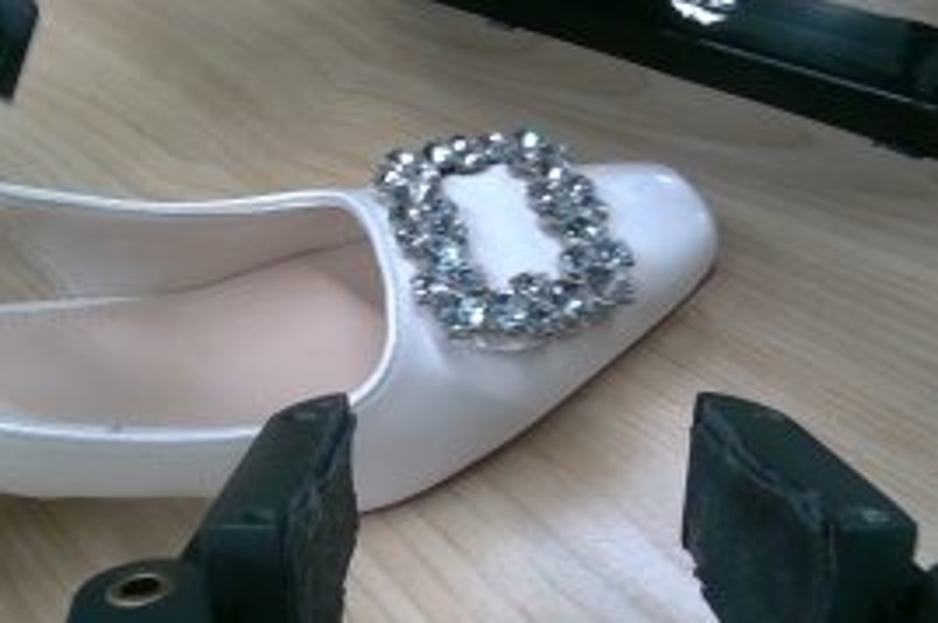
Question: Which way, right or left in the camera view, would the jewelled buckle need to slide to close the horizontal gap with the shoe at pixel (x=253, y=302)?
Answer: Left.

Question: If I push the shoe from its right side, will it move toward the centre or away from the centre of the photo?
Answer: Away from the centre.

